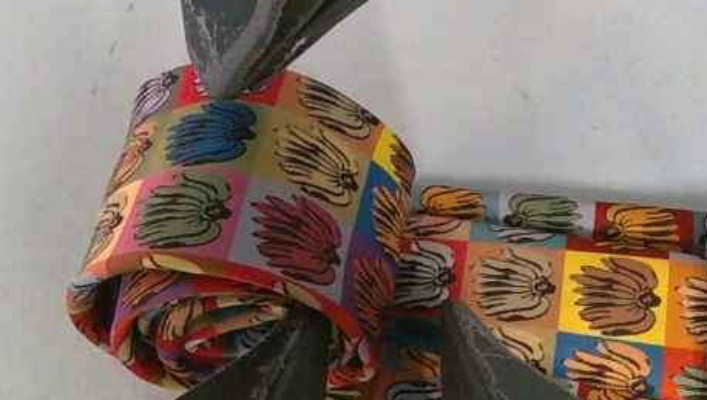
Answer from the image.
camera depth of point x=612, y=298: 14.6 centimeters
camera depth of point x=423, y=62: 19.1 centimeters
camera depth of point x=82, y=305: 13.7 centimeters
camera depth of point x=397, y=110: 18.7 centimeters
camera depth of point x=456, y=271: 15.7 centimeters
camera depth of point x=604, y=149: 17.1 centimeters
